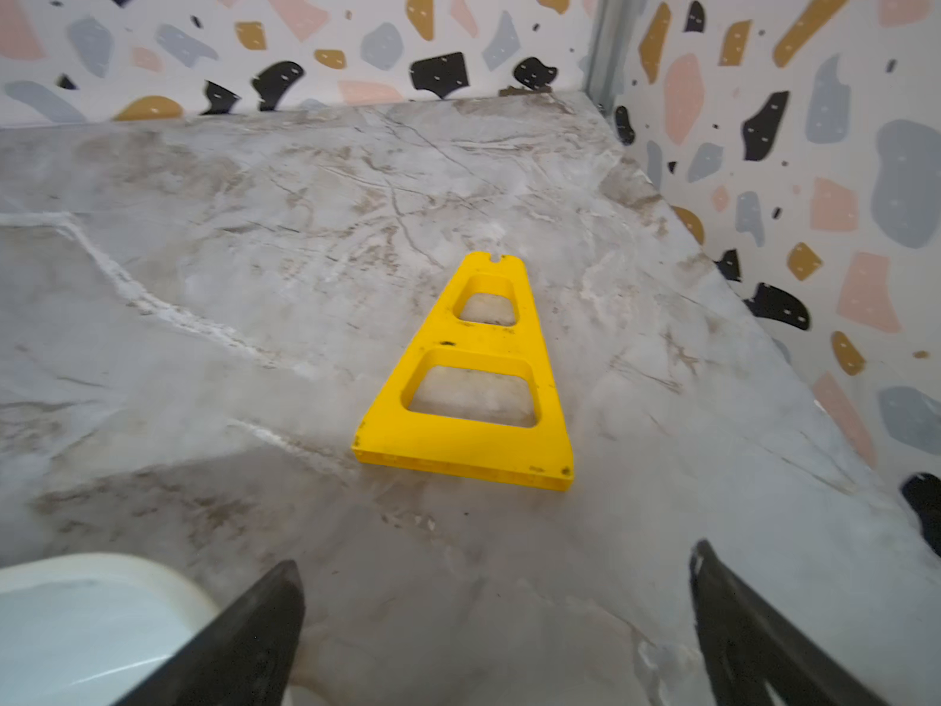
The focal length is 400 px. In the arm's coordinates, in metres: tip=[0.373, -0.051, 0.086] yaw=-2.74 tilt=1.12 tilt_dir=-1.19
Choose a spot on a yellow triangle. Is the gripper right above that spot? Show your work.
Yellow triangle: at (403, 438)
Going straight down, the gripper lands at: (492, 618)
Offset right in the picture ≈ -0.041 m
Offset up in the picture ≈ 0.061 m
Picture right, in the arm's axes = (cos(yaw), sin(yaw)) = (cos(-2.74), sin(-2.74)) = (-0.920, -0.391)
Picture up, in the arm's axes = (-sin(yaw), cos(yaw)) = (0.391, -0.920)
Move = offset right × picture right + offset up × picture up = -0.041 × (-0.920, -0.391) + 0.061 × (0.391, -0.920) = (0.062, -0.040) m
Target = tip + move = (0.373, -0.051) + (0.062, -0.040) = (0.435, -0.091) m
Distance to move = √(0.062² + (-0.040)²) = 0.074 m
Lined up (within 0.02 m)? 0.074 ≥ 0.02, so no
